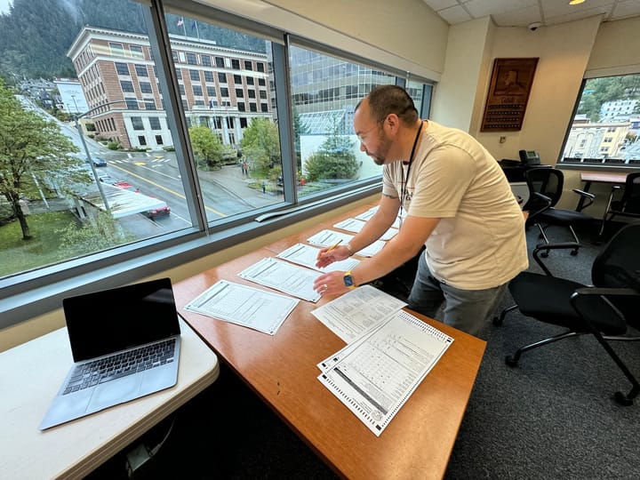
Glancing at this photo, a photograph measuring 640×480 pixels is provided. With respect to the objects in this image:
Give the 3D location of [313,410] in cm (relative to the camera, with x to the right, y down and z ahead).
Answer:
(-2, 44, 66)

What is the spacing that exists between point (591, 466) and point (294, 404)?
1.45m

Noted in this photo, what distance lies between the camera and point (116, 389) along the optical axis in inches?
28.1

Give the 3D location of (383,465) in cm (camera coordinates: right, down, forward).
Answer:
(14, 49, 55)

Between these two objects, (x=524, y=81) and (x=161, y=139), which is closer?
(x=161, y=139)

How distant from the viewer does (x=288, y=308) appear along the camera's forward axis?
1023 millimetres

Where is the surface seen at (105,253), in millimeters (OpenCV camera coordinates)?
(-1122, 72, 1317)

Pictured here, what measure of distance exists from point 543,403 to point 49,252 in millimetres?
2641

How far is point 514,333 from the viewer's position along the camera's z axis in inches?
72.9

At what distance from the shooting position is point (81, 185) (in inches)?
48.3

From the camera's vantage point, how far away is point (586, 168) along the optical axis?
3619mm

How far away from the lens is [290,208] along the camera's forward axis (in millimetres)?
2092

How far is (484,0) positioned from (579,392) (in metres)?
3.63

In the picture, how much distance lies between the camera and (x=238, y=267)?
1.40 metres

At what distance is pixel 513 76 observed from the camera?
3.48 metres

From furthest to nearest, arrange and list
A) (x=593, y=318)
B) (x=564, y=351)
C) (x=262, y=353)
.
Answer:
(x=564, y=351)
(x=593, y=318)
(x=262, y=353)

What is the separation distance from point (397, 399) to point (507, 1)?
399 centimetres

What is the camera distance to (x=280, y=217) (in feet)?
6.29

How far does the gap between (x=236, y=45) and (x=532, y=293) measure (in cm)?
239

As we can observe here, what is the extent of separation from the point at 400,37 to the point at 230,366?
321 centimetres

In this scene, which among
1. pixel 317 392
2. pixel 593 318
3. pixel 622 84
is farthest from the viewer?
pixel 622 84

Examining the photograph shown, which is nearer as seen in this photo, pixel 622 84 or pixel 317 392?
pixel 317 392

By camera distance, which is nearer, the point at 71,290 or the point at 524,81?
the point at 71,290
